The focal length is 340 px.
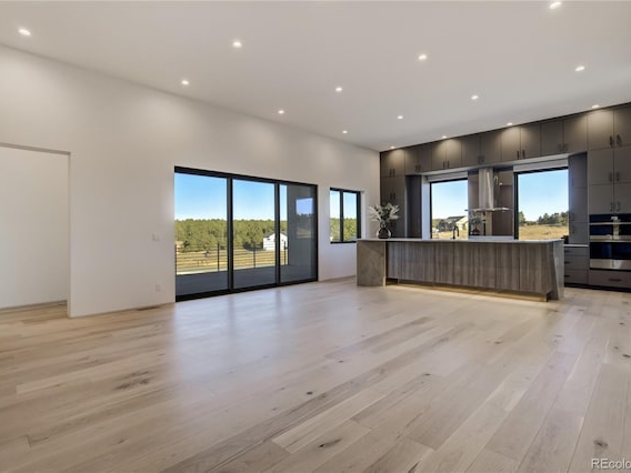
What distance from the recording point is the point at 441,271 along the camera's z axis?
625 cm

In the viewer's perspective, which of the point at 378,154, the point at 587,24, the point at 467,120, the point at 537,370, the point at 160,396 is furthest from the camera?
the point at 378,154

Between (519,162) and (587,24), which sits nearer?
(587,24)

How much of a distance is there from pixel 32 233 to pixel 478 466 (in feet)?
21.5

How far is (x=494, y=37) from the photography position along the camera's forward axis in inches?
155

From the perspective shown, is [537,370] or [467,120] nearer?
[537,370]

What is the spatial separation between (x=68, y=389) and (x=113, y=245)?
289 centimetres

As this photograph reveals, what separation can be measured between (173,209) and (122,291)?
1.45 meters

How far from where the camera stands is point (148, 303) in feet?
17.0

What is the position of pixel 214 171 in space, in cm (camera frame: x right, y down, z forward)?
(-177, -114, 598)

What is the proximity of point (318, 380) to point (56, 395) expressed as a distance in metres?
1.77

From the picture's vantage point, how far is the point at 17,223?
521 centimetres

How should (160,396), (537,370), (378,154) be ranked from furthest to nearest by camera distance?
(378,154), (537,370), (160,396)

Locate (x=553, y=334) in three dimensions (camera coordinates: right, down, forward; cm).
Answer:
(245, 101, 360)

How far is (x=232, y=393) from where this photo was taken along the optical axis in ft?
7.55

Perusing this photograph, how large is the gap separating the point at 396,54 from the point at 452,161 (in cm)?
450

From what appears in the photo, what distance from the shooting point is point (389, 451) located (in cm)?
168

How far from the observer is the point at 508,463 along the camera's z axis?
5.22 feet

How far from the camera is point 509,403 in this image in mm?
2146

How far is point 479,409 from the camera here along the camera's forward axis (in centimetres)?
208

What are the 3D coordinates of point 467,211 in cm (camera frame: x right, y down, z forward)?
(366, -60, 841)

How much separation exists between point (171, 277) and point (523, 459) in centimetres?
503

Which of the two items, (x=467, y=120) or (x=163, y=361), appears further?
(x=467, y=120)
